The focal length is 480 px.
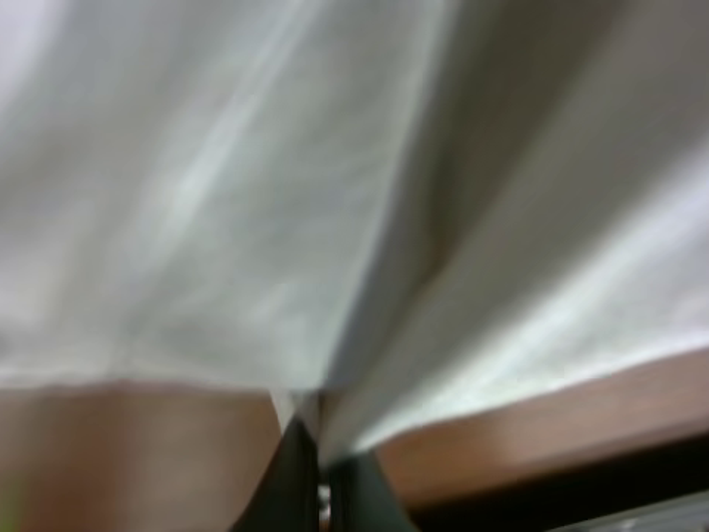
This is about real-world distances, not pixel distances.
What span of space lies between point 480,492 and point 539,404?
0.06m

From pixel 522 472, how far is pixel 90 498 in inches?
6.16

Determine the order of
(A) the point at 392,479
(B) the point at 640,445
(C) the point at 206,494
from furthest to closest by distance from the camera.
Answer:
(B) the point at 640,445
(A) the point at 392,479
(C) the point at 206,494

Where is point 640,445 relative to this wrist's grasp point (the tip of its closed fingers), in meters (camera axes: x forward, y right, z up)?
(0.104, 0.122, -0.039)

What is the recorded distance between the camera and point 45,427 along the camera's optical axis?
11.7 centimetres

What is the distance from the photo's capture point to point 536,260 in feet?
0.43

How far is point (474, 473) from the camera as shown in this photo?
186 millimetres

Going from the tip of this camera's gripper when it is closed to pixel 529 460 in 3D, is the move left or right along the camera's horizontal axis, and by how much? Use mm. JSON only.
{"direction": "right", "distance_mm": 73}

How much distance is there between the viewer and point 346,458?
72mm

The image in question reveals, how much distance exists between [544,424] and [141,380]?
0.13 m

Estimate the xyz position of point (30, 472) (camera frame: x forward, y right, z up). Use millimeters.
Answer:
(127, -90, -57)

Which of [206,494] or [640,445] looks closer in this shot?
[206,494]

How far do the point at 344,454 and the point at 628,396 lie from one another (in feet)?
0.44

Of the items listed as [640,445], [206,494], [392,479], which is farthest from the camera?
[640,445]

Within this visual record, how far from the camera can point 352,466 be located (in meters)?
0.07

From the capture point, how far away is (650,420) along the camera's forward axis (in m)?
0.18

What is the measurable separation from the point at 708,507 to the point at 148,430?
0.23 metres

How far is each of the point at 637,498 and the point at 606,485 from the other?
0.038 ft

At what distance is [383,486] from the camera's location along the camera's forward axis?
6.5 centimetres

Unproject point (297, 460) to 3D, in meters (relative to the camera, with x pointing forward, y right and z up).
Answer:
(0.072, -0.009, -0.029)

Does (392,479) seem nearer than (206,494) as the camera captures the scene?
No

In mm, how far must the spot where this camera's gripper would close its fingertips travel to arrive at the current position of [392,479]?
94

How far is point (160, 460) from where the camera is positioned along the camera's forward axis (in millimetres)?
137

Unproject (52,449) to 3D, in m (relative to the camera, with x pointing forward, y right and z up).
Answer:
(0.123, -0.081, -0.049)

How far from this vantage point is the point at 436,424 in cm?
15.4
